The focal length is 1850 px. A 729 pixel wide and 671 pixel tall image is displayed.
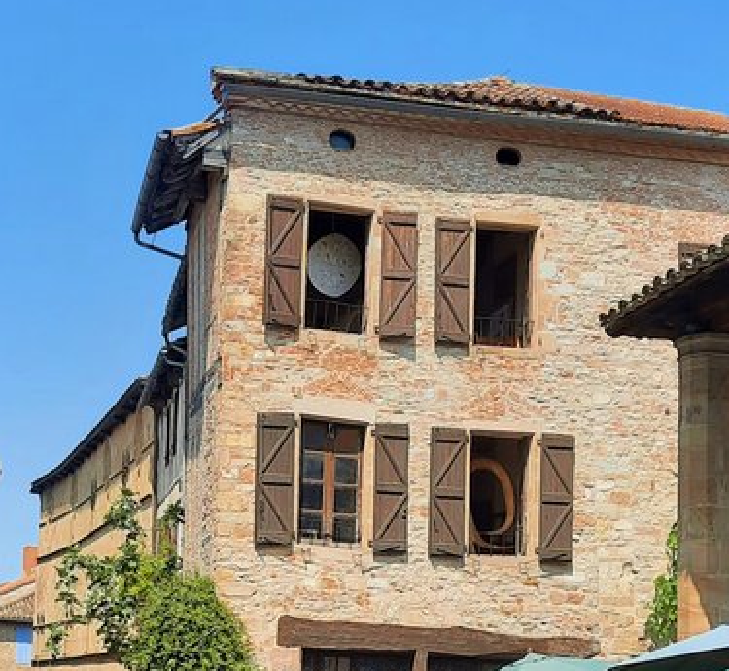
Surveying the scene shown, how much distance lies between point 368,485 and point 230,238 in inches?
133

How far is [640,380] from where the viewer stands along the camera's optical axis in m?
23.6

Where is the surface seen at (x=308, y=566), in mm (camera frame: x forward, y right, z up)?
(21840, -666, -2730)

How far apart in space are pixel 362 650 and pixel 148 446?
980 centimetres

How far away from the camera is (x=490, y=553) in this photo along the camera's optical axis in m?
22.7

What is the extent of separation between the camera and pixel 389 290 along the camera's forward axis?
22596 millimetres

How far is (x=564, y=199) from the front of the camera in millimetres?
23577

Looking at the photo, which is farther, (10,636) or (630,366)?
(10,636)

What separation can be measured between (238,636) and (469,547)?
322 centimetres

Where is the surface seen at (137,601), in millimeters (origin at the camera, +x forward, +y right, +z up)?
(23300, -2875, -3369)

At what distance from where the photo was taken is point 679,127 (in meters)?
23.8

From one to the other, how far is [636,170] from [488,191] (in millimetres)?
2066

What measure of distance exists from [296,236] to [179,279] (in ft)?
13.0

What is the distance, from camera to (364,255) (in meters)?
23.1

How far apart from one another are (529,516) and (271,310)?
411 centimetres

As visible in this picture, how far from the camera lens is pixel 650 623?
74.7ft

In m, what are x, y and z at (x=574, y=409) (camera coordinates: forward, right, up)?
(23.22, 2.61, -0.92)

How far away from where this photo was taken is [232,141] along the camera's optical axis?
22.2 m

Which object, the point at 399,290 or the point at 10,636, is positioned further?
the point at 10,636

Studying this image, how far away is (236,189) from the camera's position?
22121 mm
